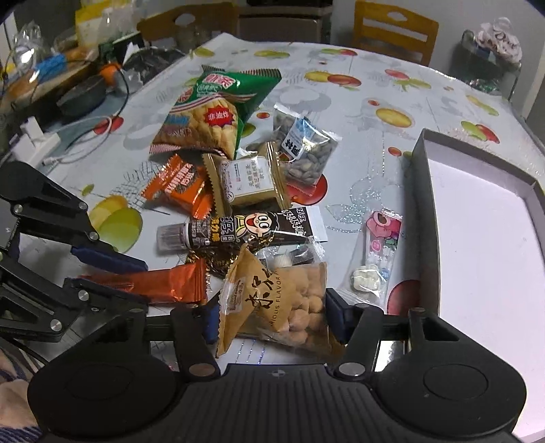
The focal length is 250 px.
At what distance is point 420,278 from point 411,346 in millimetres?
132

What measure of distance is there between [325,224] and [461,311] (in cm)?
13.6

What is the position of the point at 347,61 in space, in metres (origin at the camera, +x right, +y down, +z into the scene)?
(0.155, -0.383, 0.454)

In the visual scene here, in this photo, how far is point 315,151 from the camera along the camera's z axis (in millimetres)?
242

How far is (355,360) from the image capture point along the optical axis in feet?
0.203

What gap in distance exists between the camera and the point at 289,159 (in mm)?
239

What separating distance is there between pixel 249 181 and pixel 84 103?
1.570ft

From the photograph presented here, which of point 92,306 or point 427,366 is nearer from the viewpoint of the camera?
point 427,366

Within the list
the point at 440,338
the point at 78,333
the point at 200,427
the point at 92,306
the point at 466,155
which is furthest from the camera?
the point at 466,155

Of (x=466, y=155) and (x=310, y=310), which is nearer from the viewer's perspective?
(x=310, y=310)

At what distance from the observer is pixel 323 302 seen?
13.5 centimetres

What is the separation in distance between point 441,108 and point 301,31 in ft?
2.850

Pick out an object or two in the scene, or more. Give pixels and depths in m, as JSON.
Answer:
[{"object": "tan peanut bag", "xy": [283, 303], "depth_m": 0.129}, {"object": "grey box", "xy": [422, 204], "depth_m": 0.196}, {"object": "green prawn cracker bag", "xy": [218, 112], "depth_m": 0.213}, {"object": "seed bag", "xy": [307, 147], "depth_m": 0.244}, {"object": "orange packet", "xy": [181, 184], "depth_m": 0.210}, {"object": "pink candy packet", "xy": [378, 245], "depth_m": 0.192}]

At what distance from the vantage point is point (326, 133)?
0.865ft

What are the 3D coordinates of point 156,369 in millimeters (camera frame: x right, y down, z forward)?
(-30, 34, 52)

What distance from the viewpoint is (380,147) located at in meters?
0.266

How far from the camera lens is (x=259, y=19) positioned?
850mm

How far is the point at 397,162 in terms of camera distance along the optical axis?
25.1 cm
